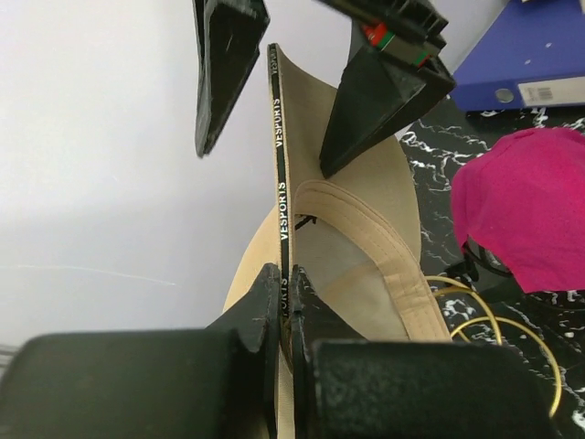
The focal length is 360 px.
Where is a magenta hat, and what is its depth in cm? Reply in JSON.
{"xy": [518, 196], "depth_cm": 29.2}
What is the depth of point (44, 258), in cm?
56.7
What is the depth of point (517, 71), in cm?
52.6
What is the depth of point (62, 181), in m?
0.522
